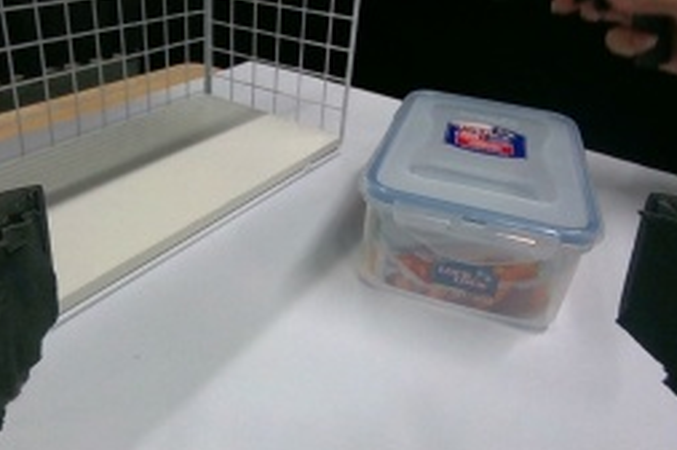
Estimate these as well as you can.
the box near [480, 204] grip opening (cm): 12.0
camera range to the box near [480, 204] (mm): 297
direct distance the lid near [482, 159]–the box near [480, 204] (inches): 2.3
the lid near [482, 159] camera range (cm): 34.5
